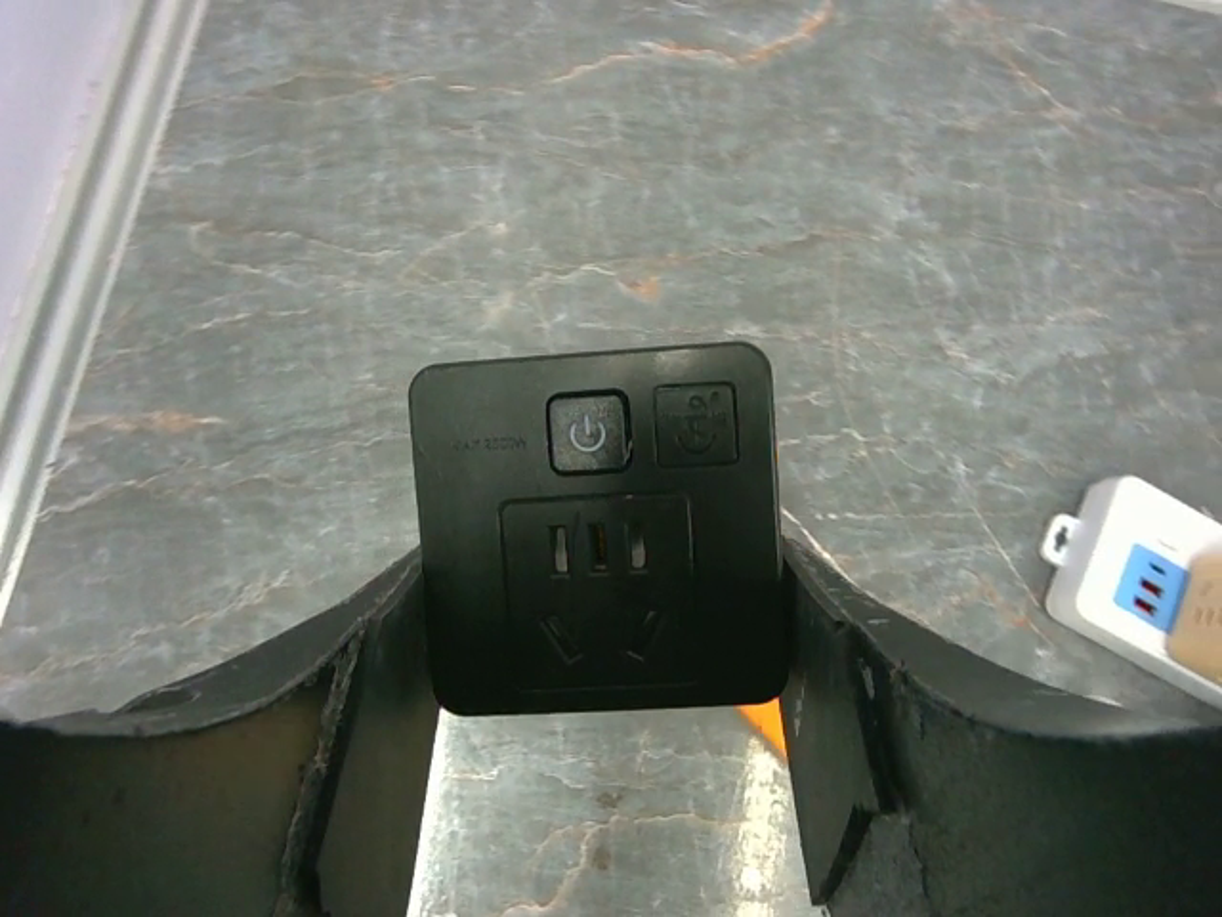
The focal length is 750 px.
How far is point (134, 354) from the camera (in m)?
0.36
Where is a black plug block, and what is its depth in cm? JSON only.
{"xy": [600, 526], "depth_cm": 12.1}
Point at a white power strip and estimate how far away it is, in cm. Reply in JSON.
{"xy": [1121, 554], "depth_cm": 36.1}
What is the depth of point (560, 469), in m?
0.12
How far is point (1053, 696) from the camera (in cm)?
7.6
